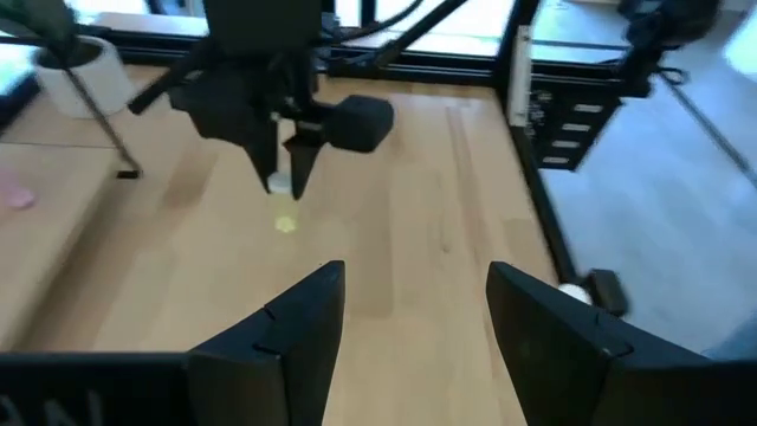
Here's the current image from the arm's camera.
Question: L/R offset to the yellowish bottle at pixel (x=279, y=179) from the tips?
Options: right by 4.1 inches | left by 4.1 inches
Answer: left by 4.1 inches

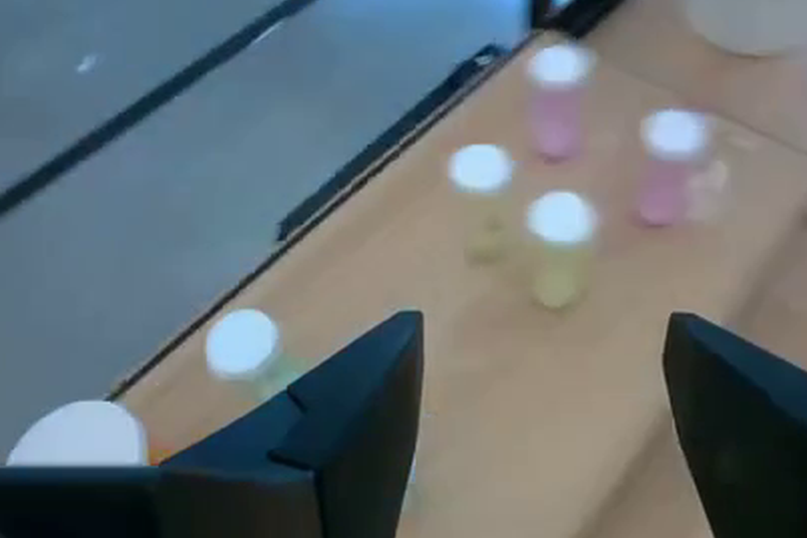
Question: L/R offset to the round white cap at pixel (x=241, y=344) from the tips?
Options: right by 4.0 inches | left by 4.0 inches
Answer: left by 4.0 inches

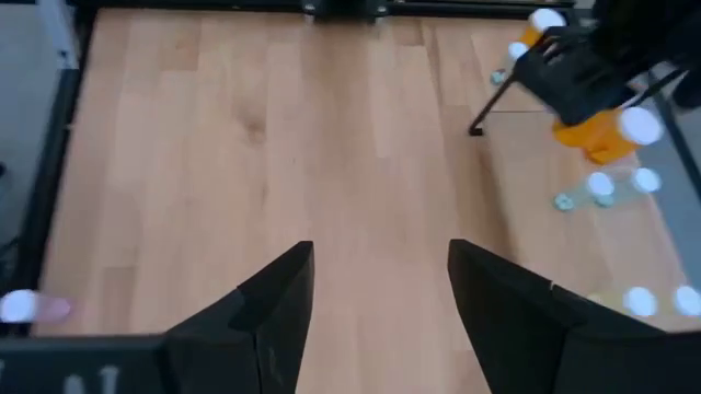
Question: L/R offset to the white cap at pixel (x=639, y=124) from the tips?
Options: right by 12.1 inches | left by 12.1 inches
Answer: right by 12.1 inches

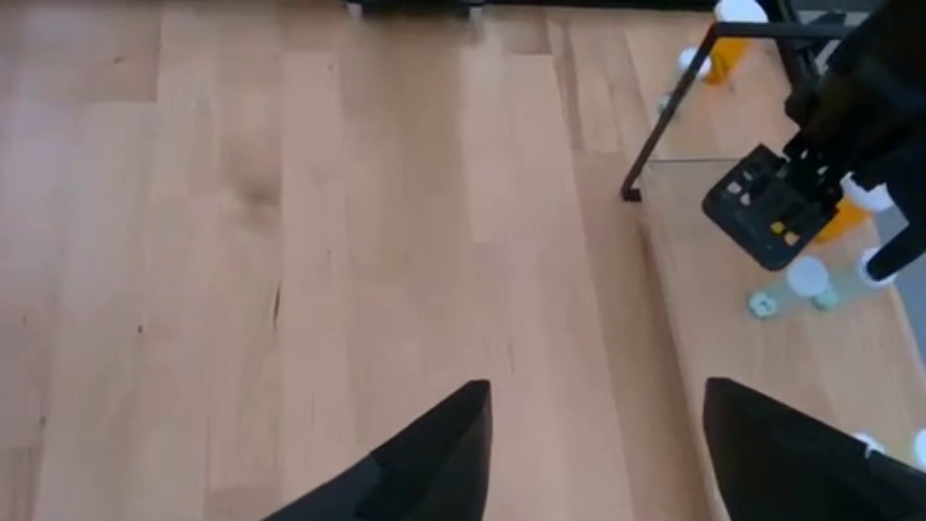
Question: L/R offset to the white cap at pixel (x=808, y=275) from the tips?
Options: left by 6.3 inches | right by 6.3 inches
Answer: right by 6.3 inches

